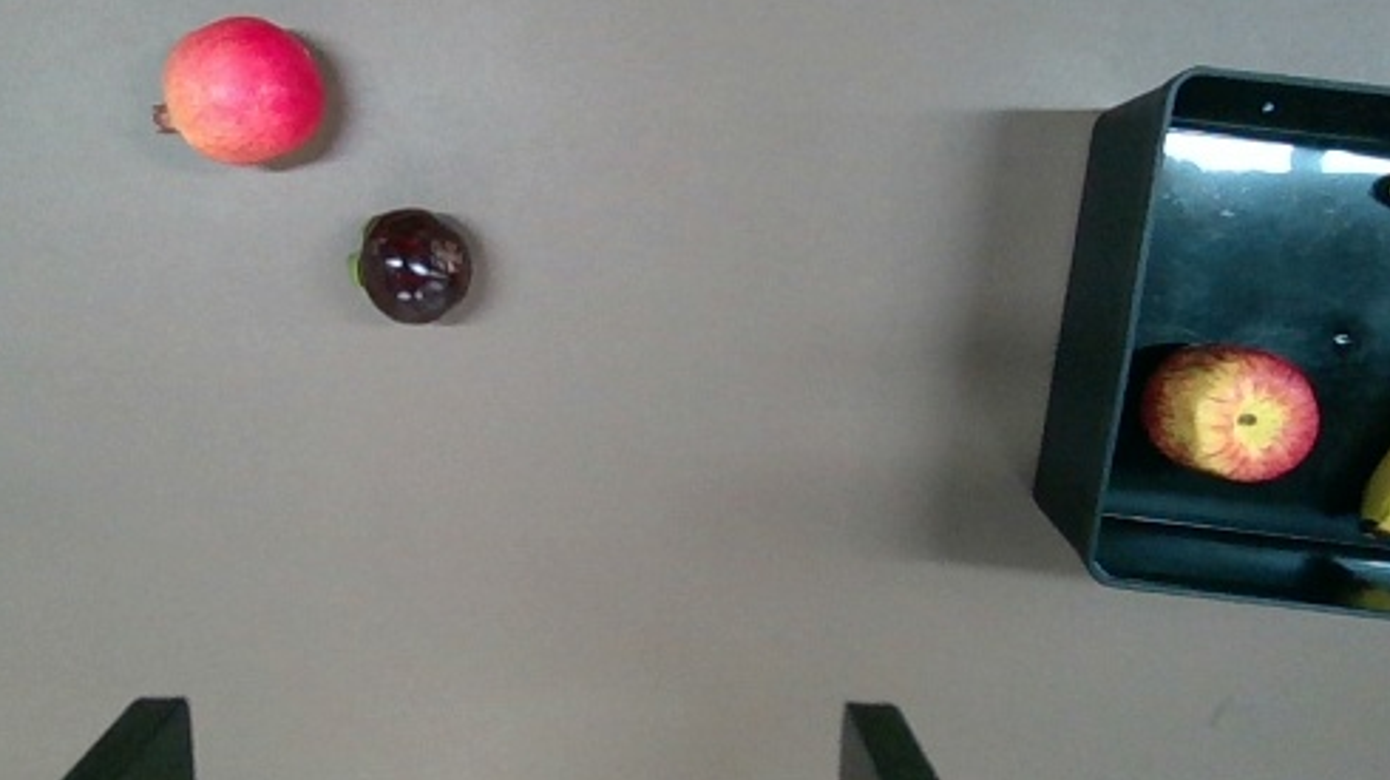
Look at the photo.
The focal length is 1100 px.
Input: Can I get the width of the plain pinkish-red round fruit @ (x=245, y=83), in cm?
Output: 7.9
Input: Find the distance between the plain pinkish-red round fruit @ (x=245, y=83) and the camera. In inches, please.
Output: 21.3
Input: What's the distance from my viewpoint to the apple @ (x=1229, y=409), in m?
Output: 0.537
